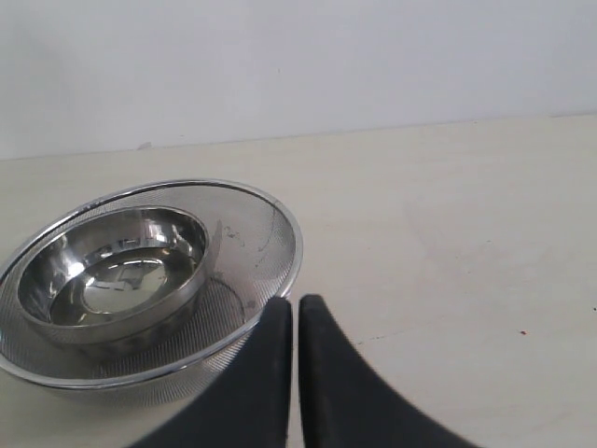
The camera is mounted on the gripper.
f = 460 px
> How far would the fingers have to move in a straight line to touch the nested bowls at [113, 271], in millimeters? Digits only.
306
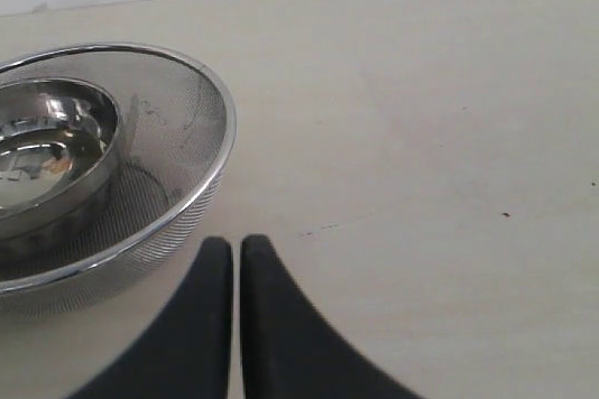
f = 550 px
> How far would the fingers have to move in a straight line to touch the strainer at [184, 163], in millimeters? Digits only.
272
